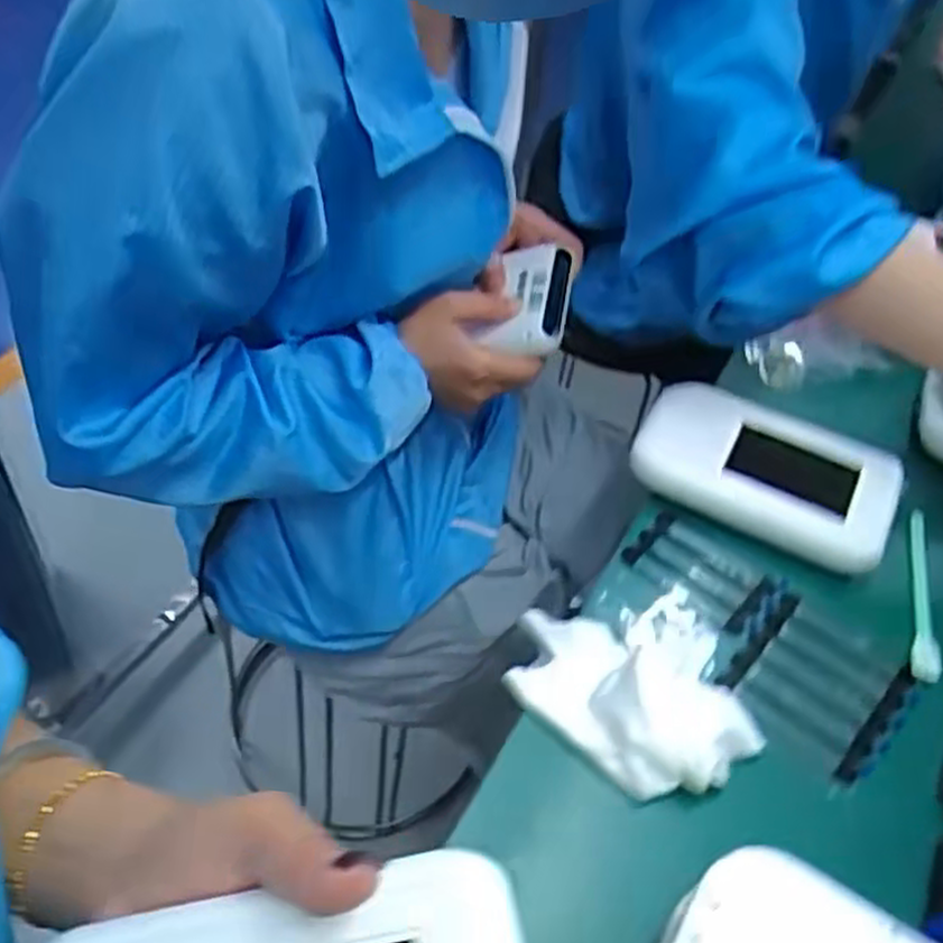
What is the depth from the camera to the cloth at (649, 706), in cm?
46.3
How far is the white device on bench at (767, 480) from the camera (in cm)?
54.5
